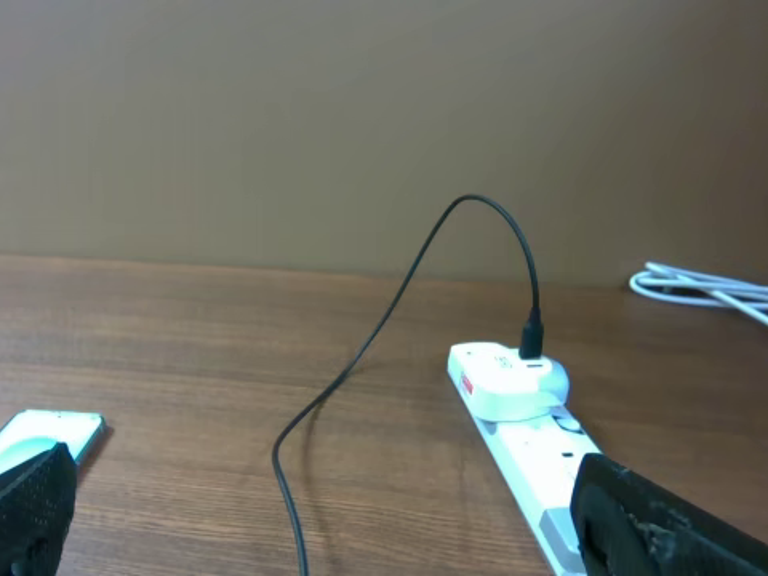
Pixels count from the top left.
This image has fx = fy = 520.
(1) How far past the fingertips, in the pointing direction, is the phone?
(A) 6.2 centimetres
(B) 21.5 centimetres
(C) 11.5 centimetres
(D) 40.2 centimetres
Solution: (B)
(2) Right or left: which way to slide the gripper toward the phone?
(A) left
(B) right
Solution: (A)
